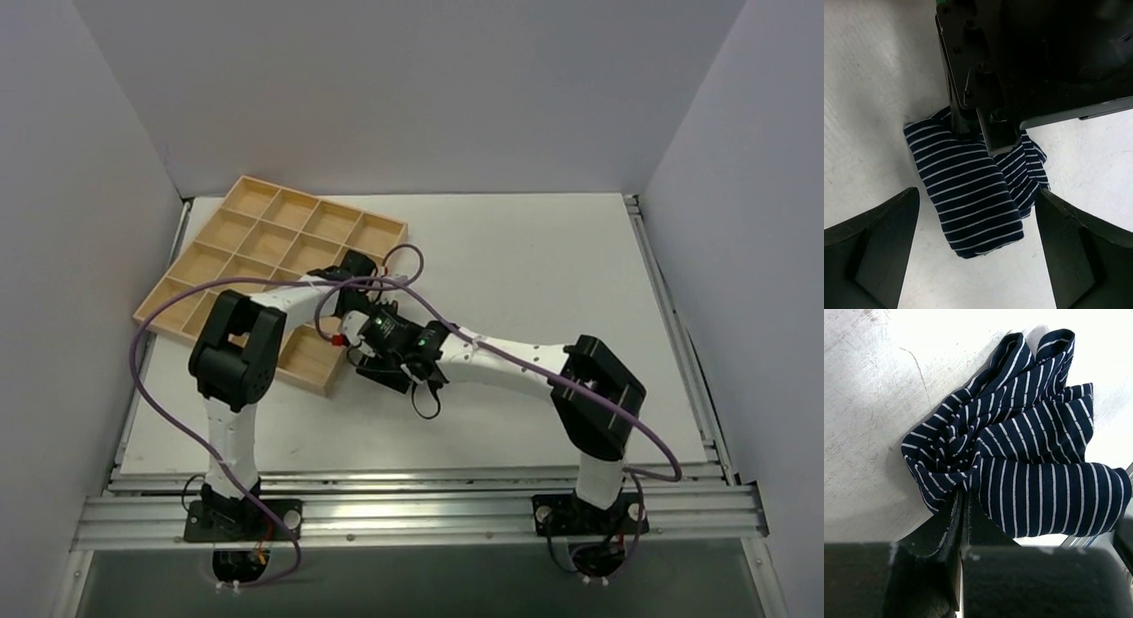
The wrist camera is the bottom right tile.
Relative to the end effector, the underwear located at [1028, 442] falls on the right.
Relative to the camera, the underwear located at [1028, 442] sits at a depth of 0.14 meters.
